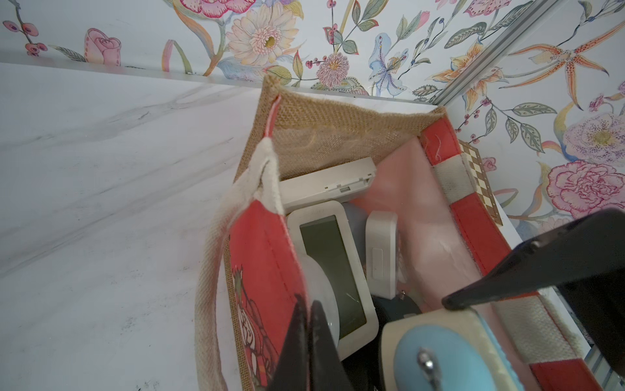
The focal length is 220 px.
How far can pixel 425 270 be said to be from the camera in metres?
0.223

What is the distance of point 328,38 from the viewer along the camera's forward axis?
471 millimetres

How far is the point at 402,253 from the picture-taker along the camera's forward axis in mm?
247

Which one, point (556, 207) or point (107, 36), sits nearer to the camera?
point (107, 36)

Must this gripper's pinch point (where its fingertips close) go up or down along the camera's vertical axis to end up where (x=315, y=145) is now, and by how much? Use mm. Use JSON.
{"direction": "up", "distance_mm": 87}

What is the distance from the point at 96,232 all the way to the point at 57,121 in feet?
0.536

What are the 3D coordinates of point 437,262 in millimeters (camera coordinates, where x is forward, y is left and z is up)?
(217, -126, -66)

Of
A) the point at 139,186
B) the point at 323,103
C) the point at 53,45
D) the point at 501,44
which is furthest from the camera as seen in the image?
the point at 501,44

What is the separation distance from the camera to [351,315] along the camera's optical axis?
21.1 cm

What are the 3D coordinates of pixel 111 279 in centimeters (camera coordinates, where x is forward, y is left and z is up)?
(24.8, 22.5, -9.4)

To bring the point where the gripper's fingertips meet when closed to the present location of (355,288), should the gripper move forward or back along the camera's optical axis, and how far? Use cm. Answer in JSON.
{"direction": "forward", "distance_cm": 12.2}

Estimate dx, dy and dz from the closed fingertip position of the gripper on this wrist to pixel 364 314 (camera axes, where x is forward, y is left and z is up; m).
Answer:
(0.119, -0.053, -0.063)

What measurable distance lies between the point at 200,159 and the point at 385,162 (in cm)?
27.9

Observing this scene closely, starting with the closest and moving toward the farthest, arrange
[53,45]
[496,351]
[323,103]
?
[496,351] < [323,103] < [53,45]

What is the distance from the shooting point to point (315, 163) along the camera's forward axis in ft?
0.742

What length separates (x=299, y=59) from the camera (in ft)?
1.597

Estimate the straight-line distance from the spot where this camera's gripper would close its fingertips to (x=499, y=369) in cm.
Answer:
8.9

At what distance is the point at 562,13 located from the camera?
533 millimetres

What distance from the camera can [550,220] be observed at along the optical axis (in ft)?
1.897

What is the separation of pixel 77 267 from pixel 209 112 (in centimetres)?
27.0

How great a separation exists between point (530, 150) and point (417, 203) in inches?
24.91

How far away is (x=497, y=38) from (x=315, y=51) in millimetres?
553

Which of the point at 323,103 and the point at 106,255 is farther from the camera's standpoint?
the point at 106,255

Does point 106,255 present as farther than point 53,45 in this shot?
No

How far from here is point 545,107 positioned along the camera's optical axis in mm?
571

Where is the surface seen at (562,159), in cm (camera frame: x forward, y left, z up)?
(55.4, -64.1, 7.3)

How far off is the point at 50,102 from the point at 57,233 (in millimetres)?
183
